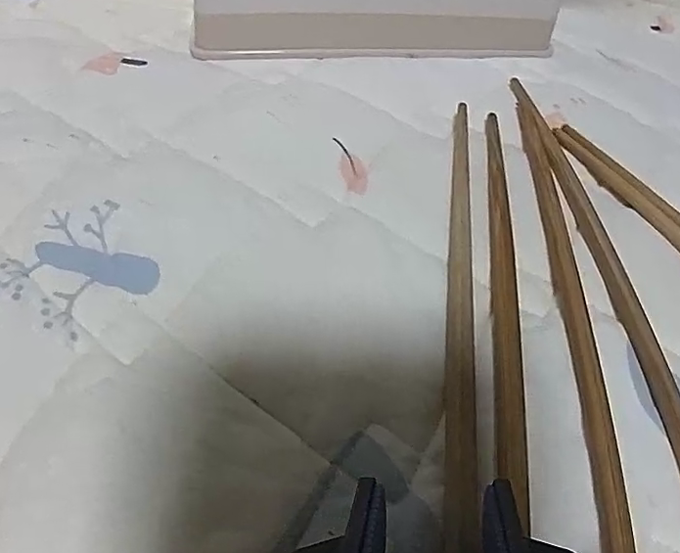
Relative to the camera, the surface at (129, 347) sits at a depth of 16 centimeters.
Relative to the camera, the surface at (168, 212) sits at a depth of 20 centimeters.
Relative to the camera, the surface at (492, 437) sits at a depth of 14 centimeters.
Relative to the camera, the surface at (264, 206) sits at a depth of 20 centimeters.
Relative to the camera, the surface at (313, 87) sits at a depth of 26 centimeters.
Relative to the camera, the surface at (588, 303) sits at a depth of 18 centimeters.
